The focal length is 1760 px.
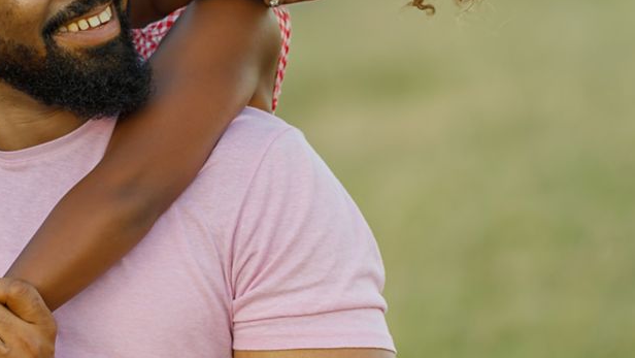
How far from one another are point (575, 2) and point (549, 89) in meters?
2.88

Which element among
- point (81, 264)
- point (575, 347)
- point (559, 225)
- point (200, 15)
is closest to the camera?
point (81, 264)

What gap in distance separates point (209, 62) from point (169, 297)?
1.75 feet

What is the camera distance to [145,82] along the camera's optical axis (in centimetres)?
285

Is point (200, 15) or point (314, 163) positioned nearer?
point (314, 163)

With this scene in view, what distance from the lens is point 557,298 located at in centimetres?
706

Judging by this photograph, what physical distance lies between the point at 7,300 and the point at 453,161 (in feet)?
21.9

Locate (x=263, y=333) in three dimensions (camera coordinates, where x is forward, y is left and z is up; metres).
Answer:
(2.59, 0.08, -0.23)

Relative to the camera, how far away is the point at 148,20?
3.62 metres

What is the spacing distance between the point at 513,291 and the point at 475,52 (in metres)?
4.91

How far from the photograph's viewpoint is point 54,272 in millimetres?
2582

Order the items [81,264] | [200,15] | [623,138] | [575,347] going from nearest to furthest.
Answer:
[81,264]
[200,15]
[575,347]
[623,138]

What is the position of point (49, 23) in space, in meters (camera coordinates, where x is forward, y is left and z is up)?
(2.74, 0.42, 0.24)

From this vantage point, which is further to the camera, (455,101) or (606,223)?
(455,101)

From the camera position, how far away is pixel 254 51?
316cm

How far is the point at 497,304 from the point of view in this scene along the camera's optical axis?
23.1 ft

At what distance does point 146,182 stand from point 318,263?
29 cm

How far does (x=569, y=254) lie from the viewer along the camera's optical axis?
754 cm

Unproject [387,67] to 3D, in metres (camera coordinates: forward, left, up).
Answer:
(11.54, -0.45, 0.73)

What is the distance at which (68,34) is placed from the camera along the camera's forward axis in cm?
275

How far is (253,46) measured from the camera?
10.4 ft

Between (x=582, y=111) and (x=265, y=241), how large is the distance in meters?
7.59

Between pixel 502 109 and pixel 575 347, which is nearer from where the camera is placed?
pixel 575 347
